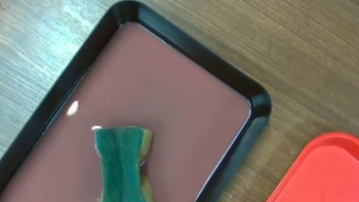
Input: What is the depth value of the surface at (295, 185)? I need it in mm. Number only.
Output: 359
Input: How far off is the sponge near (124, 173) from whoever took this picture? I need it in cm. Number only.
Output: 32
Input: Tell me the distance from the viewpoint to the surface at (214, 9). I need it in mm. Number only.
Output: 379
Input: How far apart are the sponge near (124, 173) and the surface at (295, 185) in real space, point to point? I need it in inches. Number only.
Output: 7
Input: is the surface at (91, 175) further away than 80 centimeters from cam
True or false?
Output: False.
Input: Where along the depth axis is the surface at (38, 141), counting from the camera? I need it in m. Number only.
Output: 0.34
